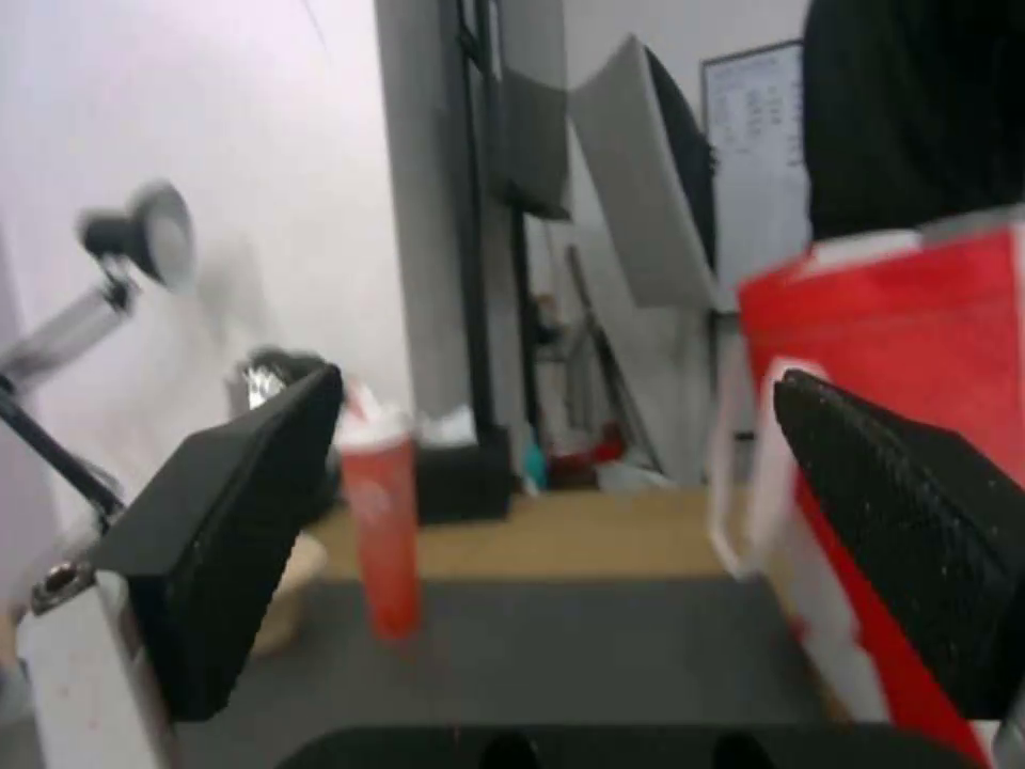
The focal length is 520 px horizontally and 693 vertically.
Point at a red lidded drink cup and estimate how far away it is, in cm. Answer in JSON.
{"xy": [382, 523], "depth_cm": 56.2}
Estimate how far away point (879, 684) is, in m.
0.310
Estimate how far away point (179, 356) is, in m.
1.019
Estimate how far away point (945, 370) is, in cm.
25.4
